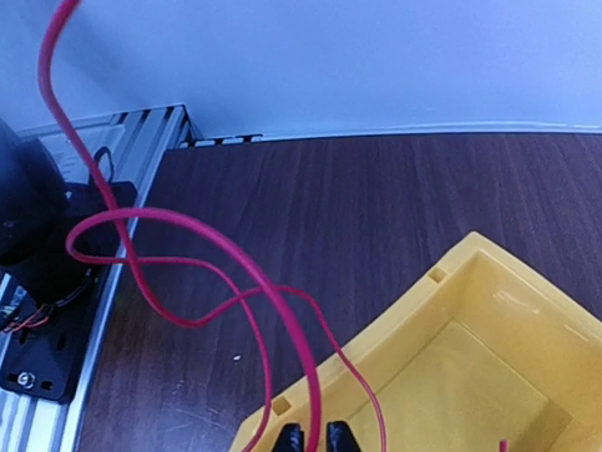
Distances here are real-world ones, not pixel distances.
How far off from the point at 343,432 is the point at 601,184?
1.108 ft

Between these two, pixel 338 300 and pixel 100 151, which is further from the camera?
pixel 100 151

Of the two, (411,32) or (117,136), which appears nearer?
(411,32)

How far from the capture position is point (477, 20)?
0.331m

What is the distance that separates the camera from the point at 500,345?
217 mm

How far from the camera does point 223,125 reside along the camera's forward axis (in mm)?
454

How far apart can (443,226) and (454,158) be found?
0.074m

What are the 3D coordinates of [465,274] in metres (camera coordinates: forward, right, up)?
(0.192, 0.079, -0.024)

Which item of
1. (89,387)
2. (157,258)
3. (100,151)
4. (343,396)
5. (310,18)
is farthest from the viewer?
(100,151)

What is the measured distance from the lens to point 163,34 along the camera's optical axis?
36.9 cm

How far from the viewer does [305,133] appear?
0.457m

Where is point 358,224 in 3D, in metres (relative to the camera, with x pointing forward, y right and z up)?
(0.306, 0.042, 0.001)

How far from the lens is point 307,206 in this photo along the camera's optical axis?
0.324 meters

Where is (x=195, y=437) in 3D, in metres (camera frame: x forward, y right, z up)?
(0.222, -0.062, -0.124)

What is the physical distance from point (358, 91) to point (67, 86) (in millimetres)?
328

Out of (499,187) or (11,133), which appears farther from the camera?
(499,187)

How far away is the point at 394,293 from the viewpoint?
0.267 m

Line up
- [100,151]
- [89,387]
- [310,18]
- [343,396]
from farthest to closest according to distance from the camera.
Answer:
[100,151] > [310,18] > [89,387] > [343,396]

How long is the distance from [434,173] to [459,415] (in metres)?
0.191

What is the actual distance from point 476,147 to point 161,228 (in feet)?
0.901

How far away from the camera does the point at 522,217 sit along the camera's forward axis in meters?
0.290

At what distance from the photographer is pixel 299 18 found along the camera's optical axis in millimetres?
349

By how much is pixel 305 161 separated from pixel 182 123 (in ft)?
0.543
